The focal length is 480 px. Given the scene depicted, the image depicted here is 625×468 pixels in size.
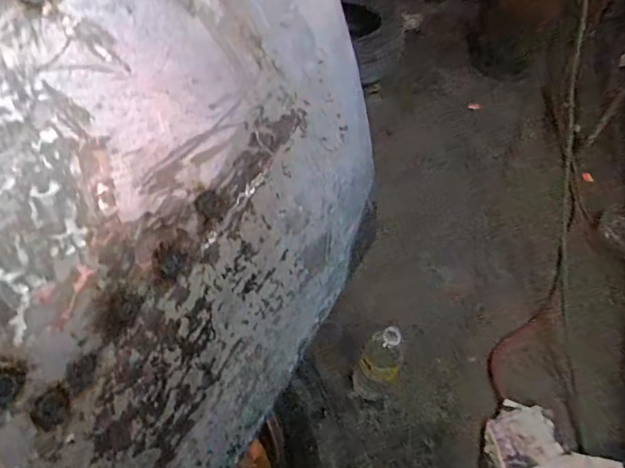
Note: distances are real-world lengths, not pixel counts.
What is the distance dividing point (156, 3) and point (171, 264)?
328mm

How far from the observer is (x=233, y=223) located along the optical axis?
675 millimetres

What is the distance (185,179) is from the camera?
61.1cm

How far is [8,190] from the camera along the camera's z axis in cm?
45.0

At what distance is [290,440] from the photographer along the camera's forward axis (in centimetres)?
81.8

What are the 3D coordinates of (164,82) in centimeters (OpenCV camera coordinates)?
(-18.8, -19.3, 59.7)

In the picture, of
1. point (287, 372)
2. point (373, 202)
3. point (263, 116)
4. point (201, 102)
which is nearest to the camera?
point (201, 102)

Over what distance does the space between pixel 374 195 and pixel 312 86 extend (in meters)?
0.296

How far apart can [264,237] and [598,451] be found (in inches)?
32.47

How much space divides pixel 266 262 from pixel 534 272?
26.88 inches

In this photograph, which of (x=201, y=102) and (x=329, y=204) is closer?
(x=201, y=102)

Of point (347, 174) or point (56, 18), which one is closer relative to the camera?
point (56, 18)

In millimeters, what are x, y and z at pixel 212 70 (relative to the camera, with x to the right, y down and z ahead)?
(-140, -227, 653)

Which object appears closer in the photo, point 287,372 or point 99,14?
point 99,14

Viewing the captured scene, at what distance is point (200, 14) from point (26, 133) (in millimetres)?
298

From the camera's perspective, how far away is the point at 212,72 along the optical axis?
65.2 centimetres

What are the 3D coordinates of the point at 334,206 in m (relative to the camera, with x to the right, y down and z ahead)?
(0.041, -0.051, 0.889)

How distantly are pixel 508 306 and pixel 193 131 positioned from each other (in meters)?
0.897

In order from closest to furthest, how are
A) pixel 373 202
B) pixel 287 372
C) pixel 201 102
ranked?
pixel 201 102 < pixel 287 372 < pixel 373 202

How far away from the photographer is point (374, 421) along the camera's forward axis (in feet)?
3.337

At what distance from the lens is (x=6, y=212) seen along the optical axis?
44.8 cm

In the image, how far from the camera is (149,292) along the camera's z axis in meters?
0.568

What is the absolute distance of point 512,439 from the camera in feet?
3.384
